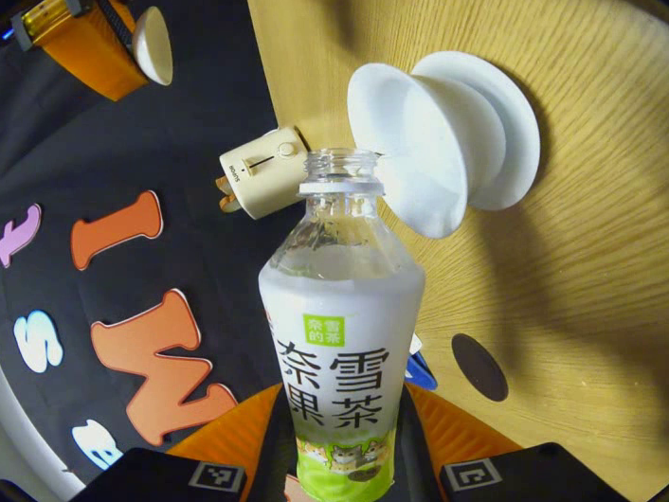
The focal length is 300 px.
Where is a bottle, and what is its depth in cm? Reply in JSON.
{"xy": [341, 276], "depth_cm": 8.5}
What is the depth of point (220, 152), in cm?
61.4
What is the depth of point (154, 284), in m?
0.621
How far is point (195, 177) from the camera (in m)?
0.613
